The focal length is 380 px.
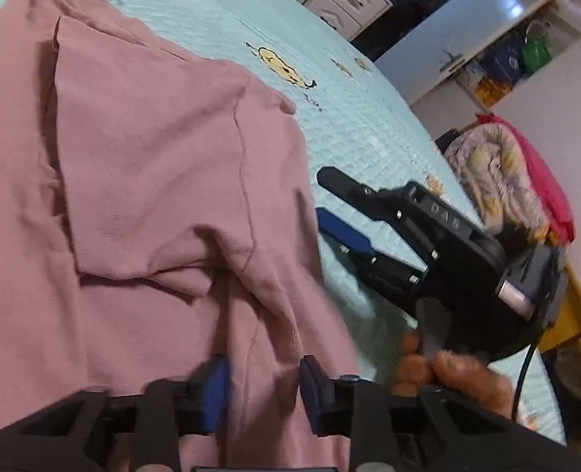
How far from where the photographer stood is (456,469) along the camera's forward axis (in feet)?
0.187

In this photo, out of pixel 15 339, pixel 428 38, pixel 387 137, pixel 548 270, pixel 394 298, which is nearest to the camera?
pixel 15 339

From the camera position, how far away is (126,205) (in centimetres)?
15.1

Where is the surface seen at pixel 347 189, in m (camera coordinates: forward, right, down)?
(0.254, 0.039, -0.032)

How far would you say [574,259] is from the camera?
65.63 inches

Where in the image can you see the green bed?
(321, 72)

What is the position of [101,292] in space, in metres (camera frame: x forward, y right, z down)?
(0.135, -0.075, 0.022)

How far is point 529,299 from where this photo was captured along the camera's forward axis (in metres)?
0.202

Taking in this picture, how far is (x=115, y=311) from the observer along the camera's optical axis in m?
0.136

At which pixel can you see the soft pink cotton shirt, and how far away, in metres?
(129,214), 0.150 metres

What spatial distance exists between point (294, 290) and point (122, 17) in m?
0.277

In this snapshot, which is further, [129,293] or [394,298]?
[394,298]

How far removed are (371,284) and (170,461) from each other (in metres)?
0.252

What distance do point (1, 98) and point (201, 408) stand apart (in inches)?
7.16

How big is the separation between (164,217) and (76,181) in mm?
43

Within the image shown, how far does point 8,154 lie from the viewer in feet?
0.436

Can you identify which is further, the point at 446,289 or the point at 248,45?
the point at 248,45

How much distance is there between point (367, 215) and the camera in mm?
253

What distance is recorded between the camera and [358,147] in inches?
20.99
